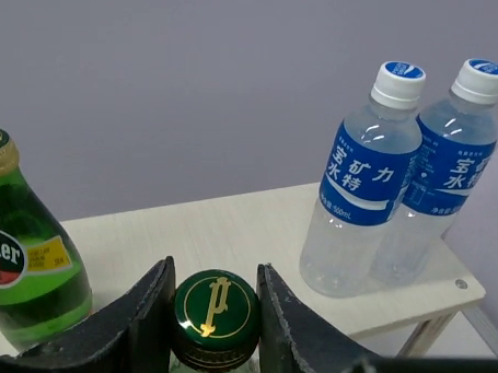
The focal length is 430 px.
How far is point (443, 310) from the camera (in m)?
0.41
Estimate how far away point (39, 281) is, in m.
0.27
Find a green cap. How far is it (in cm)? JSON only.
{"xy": [217, 322], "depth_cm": 9.2}
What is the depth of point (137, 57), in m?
0.48
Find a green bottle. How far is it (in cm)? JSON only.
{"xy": [34, 283], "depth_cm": 26.5}
